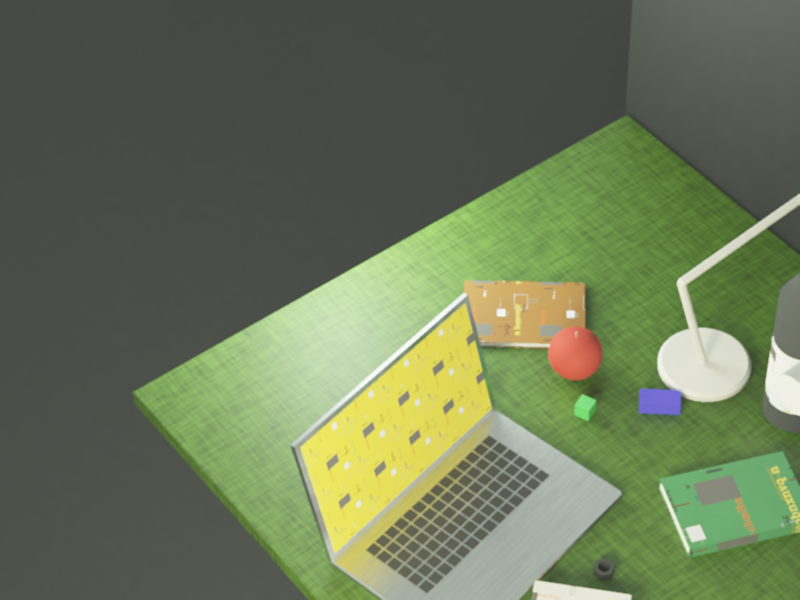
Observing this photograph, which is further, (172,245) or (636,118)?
(172,245)

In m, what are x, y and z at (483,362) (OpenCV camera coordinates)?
(0.118, 0.088, 3.170)

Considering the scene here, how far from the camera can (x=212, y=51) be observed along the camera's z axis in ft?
16.758

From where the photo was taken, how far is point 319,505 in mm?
2998

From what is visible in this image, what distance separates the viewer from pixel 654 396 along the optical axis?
3.225 meters

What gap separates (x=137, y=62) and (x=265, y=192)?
0.526m

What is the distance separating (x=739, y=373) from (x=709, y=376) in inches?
1.74

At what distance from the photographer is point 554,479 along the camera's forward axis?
3.139m

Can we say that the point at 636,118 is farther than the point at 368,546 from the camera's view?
Yes

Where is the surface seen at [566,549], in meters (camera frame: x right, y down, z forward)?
(0.227, 0.340, 3.058)

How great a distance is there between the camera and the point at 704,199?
352.0 cm

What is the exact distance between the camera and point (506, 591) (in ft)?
9.886

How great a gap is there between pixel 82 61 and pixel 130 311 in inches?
31.08

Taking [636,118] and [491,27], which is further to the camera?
[491,27]

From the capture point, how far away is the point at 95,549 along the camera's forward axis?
4.171 metres

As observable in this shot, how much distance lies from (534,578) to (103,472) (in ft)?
4.833

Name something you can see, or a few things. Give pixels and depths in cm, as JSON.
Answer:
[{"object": "nut", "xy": [603, 564], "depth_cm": 304.4}, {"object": "book", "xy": [524, 311], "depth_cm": 335.7}]

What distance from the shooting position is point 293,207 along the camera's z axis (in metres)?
4.763
